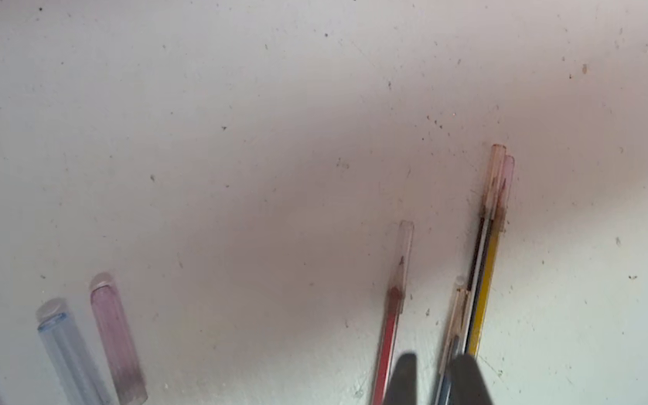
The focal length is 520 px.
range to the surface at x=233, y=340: 27 centimeters
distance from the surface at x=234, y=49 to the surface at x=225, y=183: 6 centimeters
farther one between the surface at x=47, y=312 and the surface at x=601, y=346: The surface at x=601, y=346
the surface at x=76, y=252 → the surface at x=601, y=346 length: 36 centimeters
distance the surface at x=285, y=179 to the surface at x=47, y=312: 10 centimeters
